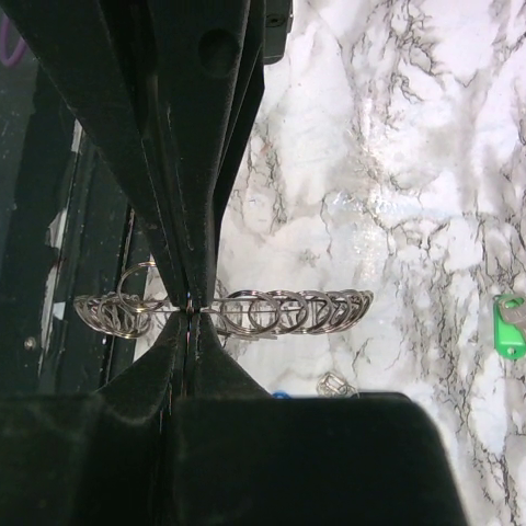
If this photo were cut into a left photo and a right photo, which one, right or left, would the silver key at (517, 309) mostly be missing from?
left
Where would the silver key at (517, 309) land, top or bottom, once the image is given a quarter-turn counterclockwise?
top
